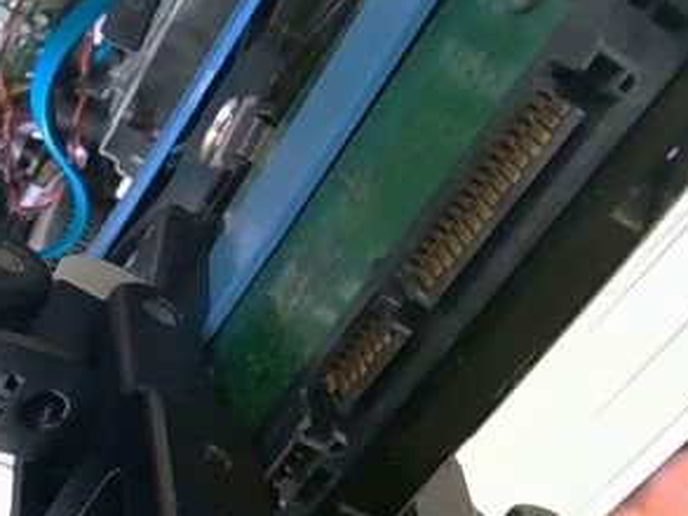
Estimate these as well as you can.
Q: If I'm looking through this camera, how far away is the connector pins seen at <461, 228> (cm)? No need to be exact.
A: 10cm.
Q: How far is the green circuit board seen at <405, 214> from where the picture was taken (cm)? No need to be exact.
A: 10cm.
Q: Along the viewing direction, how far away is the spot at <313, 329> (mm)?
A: 110mm.
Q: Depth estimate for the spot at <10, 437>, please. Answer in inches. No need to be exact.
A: 4in.
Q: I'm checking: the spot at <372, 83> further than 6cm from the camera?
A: Yep.
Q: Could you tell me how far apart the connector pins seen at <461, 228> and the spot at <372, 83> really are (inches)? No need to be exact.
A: 1in.
